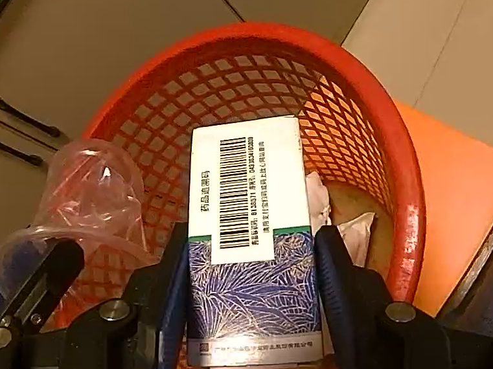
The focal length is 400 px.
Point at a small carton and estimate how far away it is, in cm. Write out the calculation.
Pixel: (252, 265)
Opposite edges: (188, 248), (312, 240)
Size in the image = √((312 - 188)² + (248 - 240)²) = 124 px
Real size ≈ 3.4 cm
Distance = focal length · real size / size in the image = 400 · 3.4 / 124 = 11.0 cm
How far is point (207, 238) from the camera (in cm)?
10.8
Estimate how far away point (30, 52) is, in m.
0.510
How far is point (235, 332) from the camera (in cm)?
9.4
